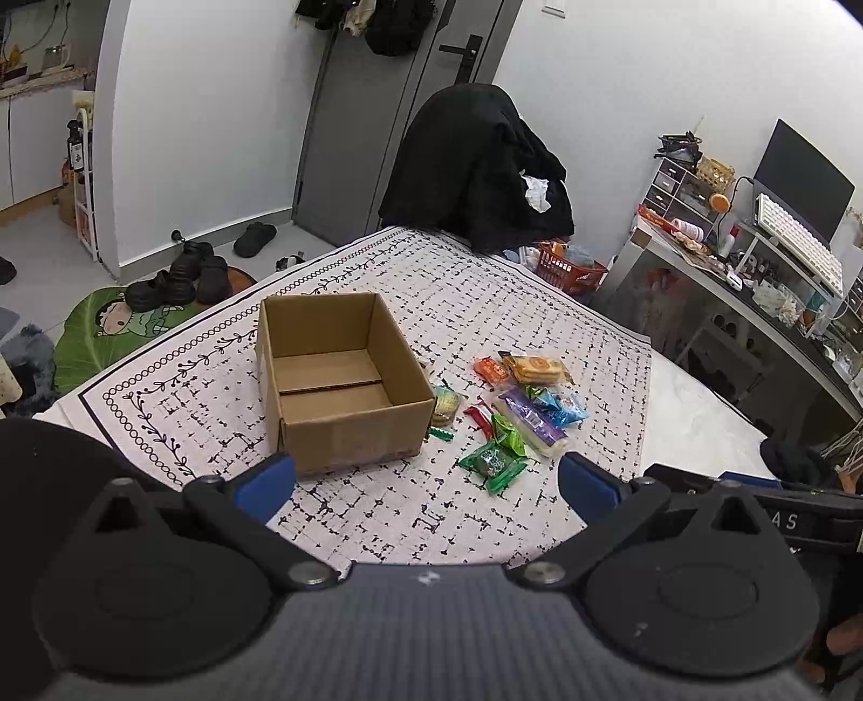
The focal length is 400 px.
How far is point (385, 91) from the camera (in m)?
1.249
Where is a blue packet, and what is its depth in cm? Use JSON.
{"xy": [561, 405], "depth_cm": 52.4}
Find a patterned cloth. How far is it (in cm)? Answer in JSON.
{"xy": [378, 518], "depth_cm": 36.9}
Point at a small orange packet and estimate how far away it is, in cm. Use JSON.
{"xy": [491, 370], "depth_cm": 55.9}
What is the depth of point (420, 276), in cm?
73.2
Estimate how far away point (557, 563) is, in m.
0.063
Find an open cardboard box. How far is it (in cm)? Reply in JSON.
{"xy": [337, 378], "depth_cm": 49.1}
